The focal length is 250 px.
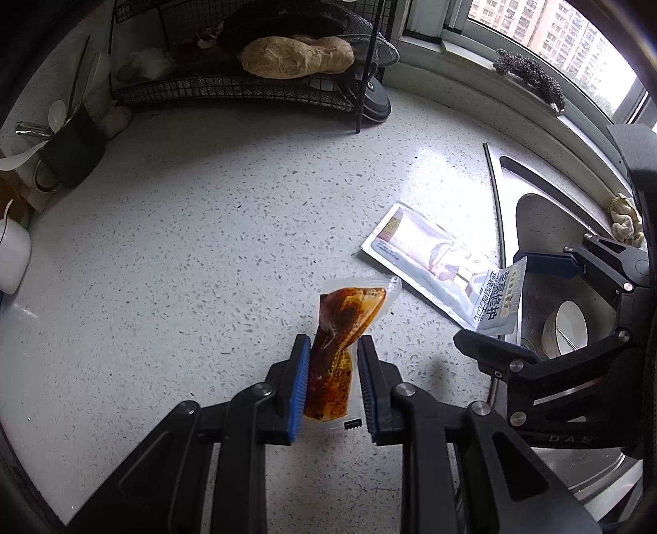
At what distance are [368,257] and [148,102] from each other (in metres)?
0.36

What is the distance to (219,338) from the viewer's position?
5.44 inches

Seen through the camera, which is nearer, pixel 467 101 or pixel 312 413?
pixel 312 413

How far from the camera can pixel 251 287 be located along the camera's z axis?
15.2 cm

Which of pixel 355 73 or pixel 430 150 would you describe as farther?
pixel 430 150

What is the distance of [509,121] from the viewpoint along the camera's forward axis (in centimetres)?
23.9

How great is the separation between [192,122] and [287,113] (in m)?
0.12

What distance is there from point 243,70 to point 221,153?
10.2cm

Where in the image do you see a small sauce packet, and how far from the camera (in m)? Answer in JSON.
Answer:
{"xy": [343, 329], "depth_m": 0.114}

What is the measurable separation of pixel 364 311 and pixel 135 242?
0.607 feet

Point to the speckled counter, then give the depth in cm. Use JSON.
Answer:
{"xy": [205, 230], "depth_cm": 16.6}

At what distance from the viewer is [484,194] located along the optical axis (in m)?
0.20

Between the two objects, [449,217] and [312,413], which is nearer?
[312,413]

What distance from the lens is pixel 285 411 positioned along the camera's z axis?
70mm

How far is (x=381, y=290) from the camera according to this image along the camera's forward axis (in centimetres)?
12.0

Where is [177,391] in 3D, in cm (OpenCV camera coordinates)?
(-9.4, 7.1, 12.2)

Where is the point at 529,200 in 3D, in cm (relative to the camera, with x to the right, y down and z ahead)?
(23.4, -8.9, 21.7)

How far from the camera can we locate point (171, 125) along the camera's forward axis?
0.22 metres

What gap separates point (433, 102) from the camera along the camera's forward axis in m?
0.27
